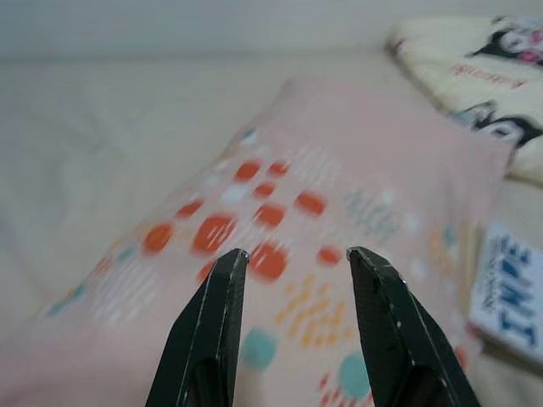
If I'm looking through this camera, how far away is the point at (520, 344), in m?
0.353 m

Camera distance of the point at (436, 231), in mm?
372 mm

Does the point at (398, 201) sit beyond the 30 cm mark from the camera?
yep

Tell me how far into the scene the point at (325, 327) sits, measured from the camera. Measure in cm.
25.9 cm

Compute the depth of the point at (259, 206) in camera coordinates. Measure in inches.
12.9 in

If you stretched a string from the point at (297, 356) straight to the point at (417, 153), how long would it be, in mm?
301 mm

